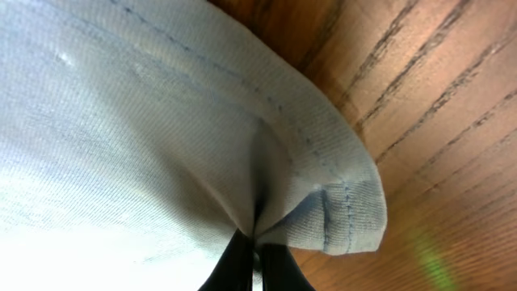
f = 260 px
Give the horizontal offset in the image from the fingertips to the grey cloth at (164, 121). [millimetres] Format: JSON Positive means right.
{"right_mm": -23}
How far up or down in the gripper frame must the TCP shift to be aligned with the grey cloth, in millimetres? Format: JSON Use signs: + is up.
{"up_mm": 49}
